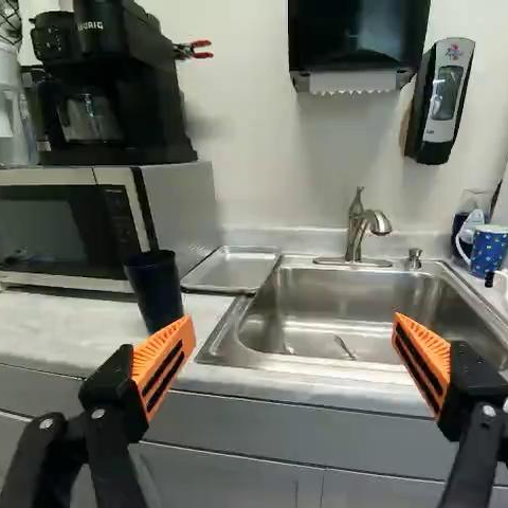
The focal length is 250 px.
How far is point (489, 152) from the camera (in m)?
0.75
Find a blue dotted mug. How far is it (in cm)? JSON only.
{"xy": [491, 242], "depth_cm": 68.6}
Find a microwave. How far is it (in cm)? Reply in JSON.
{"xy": [54, 227], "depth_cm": 56.1}
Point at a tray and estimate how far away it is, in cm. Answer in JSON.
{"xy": [235, 270], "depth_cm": 75.3}
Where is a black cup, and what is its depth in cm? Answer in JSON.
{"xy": [150, 270], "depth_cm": 42.9}
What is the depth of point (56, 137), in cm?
58.9
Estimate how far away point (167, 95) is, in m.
0.62
